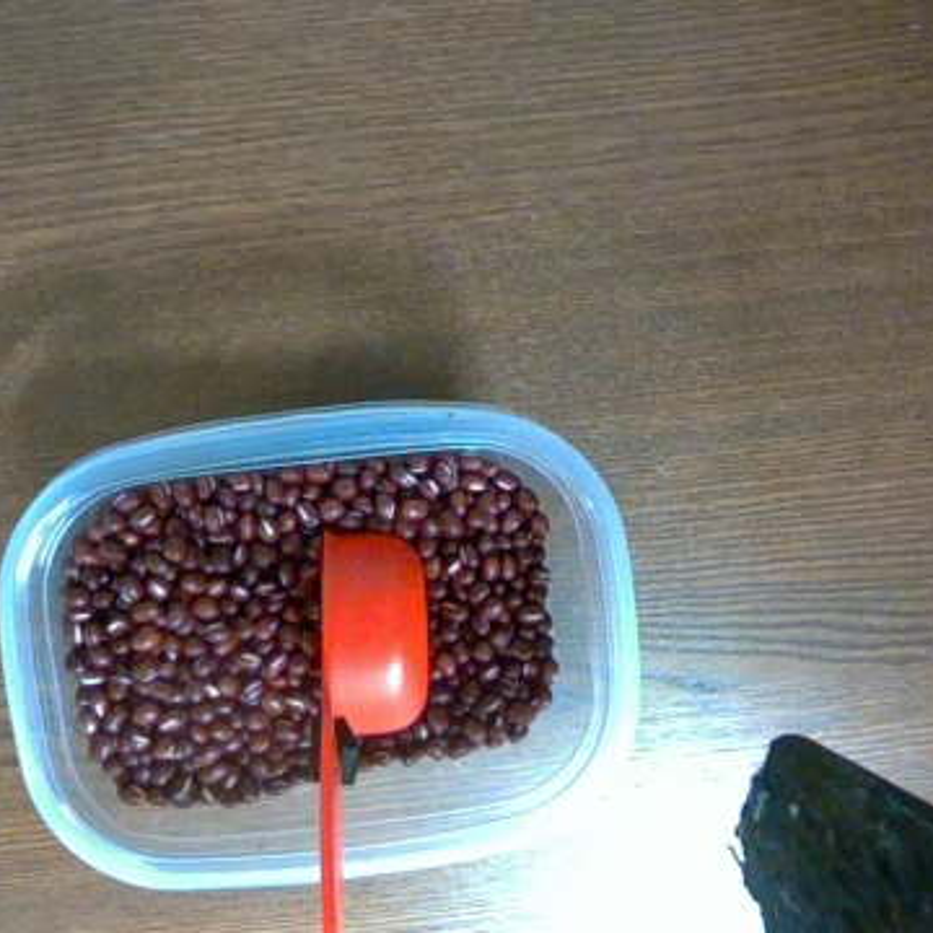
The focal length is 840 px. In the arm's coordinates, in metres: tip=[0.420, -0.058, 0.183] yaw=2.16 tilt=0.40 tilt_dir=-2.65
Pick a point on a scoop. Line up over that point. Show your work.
Scoop: at (374, 610)
Where the gripper would land: (341, 584)
Error right in the image ≈ 0.008 m
Error up in the image ≈ -0.006 m
Image right, in the arm's axes = (cos(yaw), sin(yaw)) = (cos(2.16), sin(2.16)) = (-0.556, 0.831)
Image up, in the arm's axes = (-sin(yaw), cos(yaw)) = (-0.831, -0.556)
Move = error right × image right + error up × image up = 0.008 × (-0.556, 0.831) + (-0.006) × (-0.831, -0.556) = (0.001, 0.010) m
Goal = tip + move = (0.420, -0.058) + (0.001, 0.010) = (0.421, -0.048) m
Length of the move = √(0.001² + 0.010²) = 0.010 m
Already lined up (within 0.02 m)? 0.010 < 0.02, so yes
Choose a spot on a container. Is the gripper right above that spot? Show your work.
Container: at (436, 812)
Where the gripper would land: (341, 584)
Error right in the image ≈ 0.025 m
Error up in the image ≈ -0.063 m
Image right, in the arm's axes = (cos(yaw), sin(yaw)) = (cos(2.16), sin(2.16)) = (-0.556, 0.831)
Image up, in the arm's axes = (-sin(yaw), cos(yaw)) = (-0.831, -0.556)
Move = error right × image right + error up × image up = 0.025 × (-0.556, 0.831) + (-0.063) × (-0.831, -0.556) = (0.038, 0.056) m
Goal = tip + move = (0.420, -0.058) + (0.038, 0.056) = (0.458, -0.002) m
Length of the move = √(0.038² + 0.056²) = 0.068 m
Lined up (within 0.02 m)? 0.068 ≥ 0.02, so no
